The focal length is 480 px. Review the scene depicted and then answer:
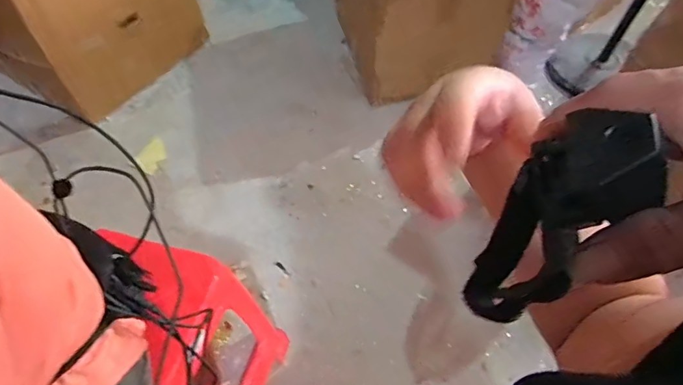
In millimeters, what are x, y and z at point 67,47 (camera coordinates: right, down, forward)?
(-863, -454, 1505)

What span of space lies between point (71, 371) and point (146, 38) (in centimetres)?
141.0

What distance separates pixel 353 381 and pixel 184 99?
111.3 cm

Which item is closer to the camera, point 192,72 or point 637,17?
point 637,17

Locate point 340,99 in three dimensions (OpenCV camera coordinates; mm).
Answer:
(-3, -324, 1675)

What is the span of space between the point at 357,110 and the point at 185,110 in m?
0.601

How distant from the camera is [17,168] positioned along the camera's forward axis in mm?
1650

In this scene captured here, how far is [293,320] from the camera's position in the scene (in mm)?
1260

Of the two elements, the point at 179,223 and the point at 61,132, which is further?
the point at 61,132

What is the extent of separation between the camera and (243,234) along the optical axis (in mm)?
1400

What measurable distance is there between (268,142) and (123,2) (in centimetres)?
64.6

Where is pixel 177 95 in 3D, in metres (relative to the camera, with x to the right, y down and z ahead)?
(-0.587, -0.345, 1.709)

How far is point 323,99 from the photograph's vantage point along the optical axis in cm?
167.5

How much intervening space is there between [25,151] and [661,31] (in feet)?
6.334

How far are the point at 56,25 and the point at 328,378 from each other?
1.304 m

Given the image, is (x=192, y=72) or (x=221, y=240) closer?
(x=221, y=240)

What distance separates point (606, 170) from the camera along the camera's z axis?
165 millimetres

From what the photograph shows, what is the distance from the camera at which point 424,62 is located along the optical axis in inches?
56.33

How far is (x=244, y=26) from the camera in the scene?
6.387 ft

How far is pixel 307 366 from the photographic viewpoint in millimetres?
1191

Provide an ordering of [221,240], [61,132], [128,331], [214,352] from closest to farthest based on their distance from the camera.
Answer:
[128,331]
[214,352]
[221,240]
[61,132]

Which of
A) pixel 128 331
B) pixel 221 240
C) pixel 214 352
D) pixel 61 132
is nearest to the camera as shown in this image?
pixel 128 331

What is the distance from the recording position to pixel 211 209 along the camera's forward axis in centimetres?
143.1
